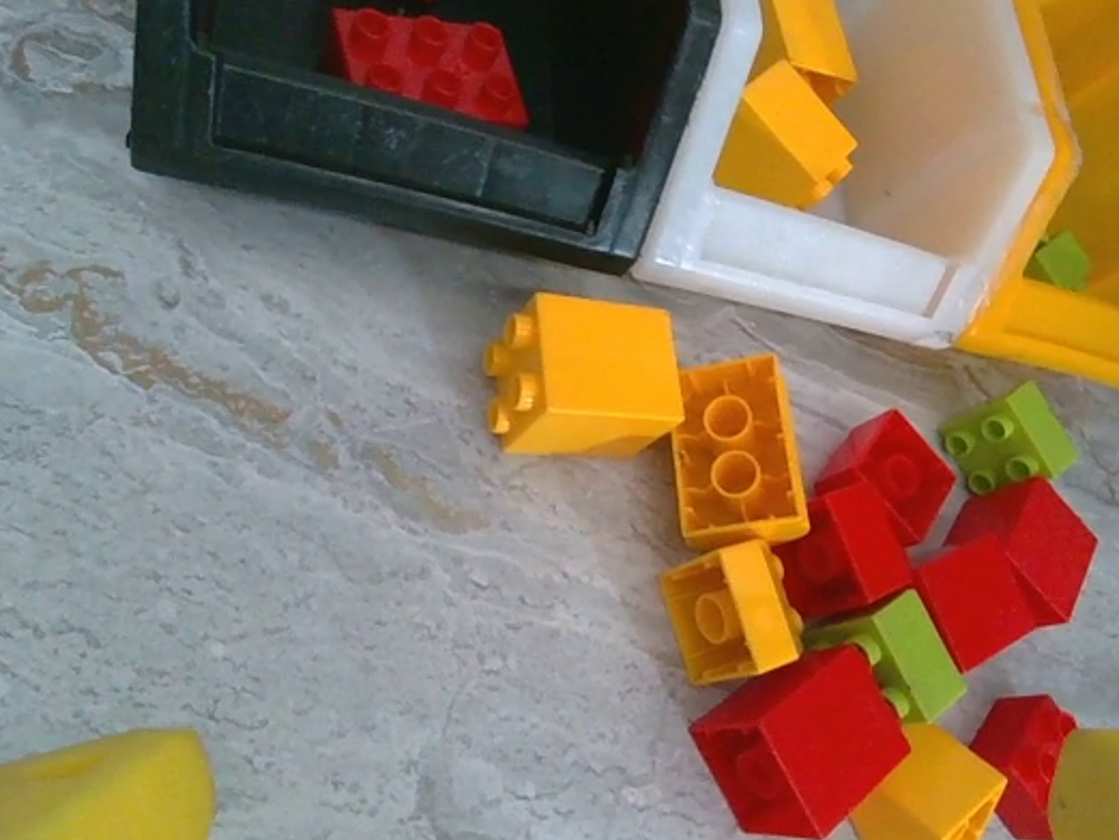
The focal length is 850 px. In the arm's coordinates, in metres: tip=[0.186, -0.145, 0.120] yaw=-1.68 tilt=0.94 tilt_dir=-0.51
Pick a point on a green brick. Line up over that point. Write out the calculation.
Green brick: at (920, 679)
Going straight down, the gripper lands at: (392, 791)
Offset right in the image ≈ 0.130 m
Offset up in the image ≈ 0.029 m
Image right, in the arm's axes = (cos(yaw), sin(yaw)) = (cos(-1.68), sin(-1.68)) = (-0.109, -0.994)
Image up, in the arm's axes = (-sin(yaw), cos(yaw)) = (0.994, -0.109)
Move = offset right × image right + offset up × image up = 0.130 × (-0.109, -0.994) + 0.029 × (0.994, -0.109) = (0.015, -0.132) m
New position = tip + move = (0.186, -0.145) + (0.015, -0.132) = (0.201, -0.277) m
Length of the move = √(0.015² + (-0.132)²) = 0.133 m
Lined up before moving (within 0.02 m)? 0.133 ≥ 0.02, so no
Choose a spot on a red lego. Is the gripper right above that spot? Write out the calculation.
Red lego: at (795, 748)
Going straight down, the gripper lands at: (392, 791)
Offset right in the image ≈ 0.087 m
Offset up in the image ≈ 0.011 m
Image right, in the arm's axes = (cos(yaw), sin(yaw)) = (cos(-1.68), sin(-1.68)) = (-0.109, -0.994)
Image up, in the arm's axes = (-sin(yaw), cos(yaw)) = (0.994, -0.109)
Move = offset right × image right + offset up × image up = 0.087 × (-0.109, -0.994) + 0.011 × (0.994, -0.109) = (0.001, -0.088) m
New position = tip + move = (0.186, -0.145) + (0.001, -0.088) = (0.187, -0.233) m
Length of the move = √(0.001² + (-0.088)²) = 0.088 m
Lined up (within 0.02 m)? 0.088 ≥ 0.02, so no
